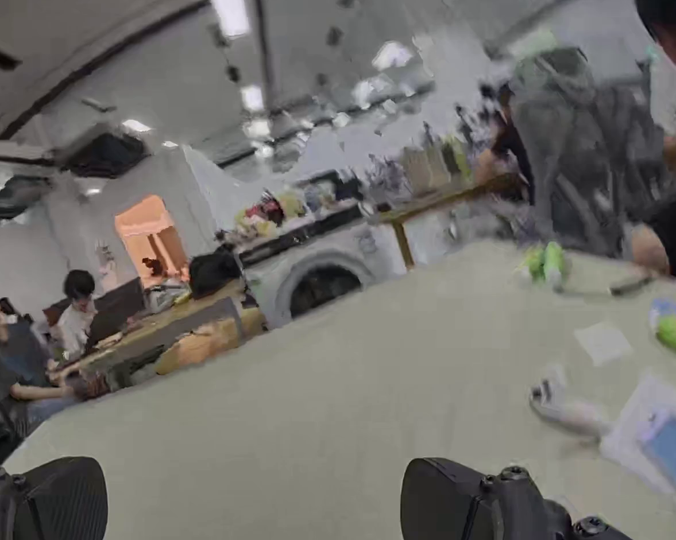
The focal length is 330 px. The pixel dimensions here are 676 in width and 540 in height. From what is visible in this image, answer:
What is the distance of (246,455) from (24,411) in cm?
154.1

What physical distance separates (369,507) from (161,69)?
7.911 meters

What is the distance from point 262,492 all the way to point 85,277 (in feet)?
6.252

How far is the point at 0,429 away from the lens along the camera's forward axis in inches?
60.70

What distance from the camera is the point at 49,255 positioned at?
441.7cm

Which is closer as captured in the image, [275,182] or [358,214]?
[358,214]

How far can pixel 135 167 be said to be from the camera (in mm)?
5403

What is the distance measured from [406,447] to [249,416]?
354 mm

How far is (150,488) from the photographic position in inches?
17.08

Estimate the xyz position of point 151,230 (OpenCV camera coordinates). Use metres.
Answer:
(-3.653, -0.876, 5.772)

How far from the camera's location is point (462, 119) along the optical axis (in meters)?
4.779

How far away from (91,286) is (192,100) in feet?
22.710

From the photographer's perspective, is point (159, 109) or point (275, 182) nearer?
point (159, 109)

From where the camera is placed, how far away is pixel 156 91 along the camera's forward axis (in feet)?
19.811

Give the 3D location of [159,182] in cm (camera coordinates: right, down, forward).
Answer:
(-335.9, -182.3, 557.4)

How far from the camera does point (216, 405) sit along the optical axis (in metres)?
0.698

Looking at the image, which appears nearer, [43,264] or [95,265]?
[43,264]

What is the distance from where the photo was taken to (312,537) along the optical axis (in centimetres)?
30.0

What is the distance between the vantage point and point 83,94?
15.406ft

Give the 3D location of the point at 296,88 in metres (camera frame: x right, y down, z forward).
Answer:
(-0.825, -4.790, 7.824)

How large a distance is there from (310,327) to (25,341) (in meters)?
1.662

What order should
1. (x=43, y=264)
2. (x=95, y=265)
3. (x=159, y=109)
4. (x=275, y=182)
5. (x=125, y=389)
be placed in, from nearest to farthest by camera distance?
1. (x=125, y=389)
2. (x=43, y=264)
3. (x=95, y=265)
4. (x=159, y=109)
5. (x=275, y=182)

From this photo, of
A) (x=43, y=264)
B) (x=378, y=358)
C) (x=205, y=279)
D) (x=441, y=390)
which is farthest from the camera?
(x=43, y=264)
